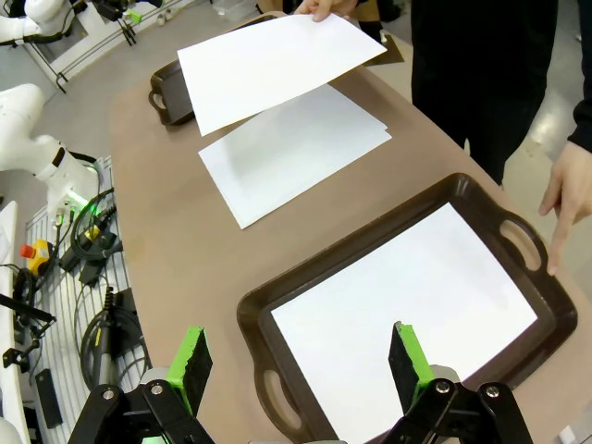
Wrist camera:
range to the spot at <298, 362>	40 centimetres
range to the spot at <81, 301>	70 centimetres
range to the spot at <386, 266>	43 centimetres
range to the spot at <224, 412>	39 centimetres
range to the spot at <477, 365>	34 centimetres
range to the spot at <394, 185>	49 centimetres
